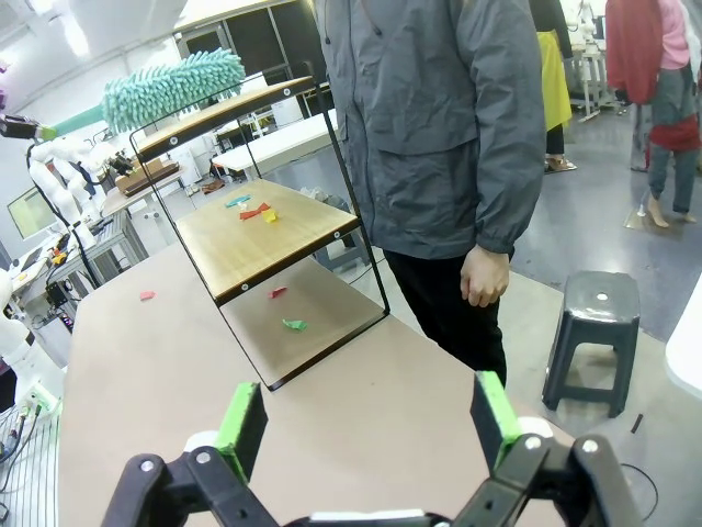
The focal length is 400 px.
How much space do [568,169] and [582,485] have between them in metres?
3.12

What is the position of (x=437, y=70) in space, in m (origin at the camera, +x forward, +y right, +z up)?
(0.517, 0.124, 0.296)

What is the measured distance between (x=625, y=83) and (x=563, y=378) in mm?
1464

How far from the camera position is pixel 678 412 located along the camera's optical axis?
90.2 centimetres

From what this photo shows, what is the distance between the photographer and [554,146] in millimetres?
2715

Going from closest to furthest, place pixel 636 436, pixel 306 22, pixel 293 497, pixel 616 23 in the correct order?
1. pixel 293 497
2. pixel 636 436
3. pixel 616 23
4. pixel 306 22

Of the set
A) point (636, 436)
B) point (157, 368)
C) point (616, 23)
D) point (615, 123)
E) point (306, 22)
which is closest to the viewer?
point (157, 368)

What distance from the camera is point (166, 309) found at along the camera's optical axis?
798 millimetres

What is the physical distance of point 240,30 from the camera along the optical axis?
5847mm

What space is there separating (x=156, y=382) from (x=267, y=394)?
0.23 metres

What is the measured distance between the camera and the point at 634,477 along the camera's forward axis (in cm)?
81.2

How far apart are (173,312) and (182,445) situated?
37.8 cm

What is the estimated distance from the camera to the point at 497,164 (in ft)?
1.72

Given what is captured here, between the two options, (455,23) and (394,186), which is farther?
(394,186)

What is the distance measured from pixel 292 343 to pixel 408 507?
0.32 m

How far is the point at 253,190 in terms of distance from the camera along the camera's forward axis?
0.74 metres

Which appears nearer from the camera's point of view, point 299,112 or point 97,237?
point 97,237

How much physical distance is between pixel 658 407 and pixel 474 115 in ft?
3.73

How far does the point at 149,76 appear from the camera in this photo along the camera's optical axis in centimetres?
58.1

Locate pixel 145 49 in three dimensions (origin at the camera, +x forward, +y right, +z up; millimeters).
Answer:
(4740, -3141, 3393)

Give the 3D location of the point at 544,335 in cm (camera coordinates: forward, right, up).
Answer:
(149.0, 79.7, -25.6)

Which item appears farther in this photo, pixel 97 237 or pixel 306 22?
pixel 306 22

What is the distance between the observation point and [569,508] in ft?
0.28
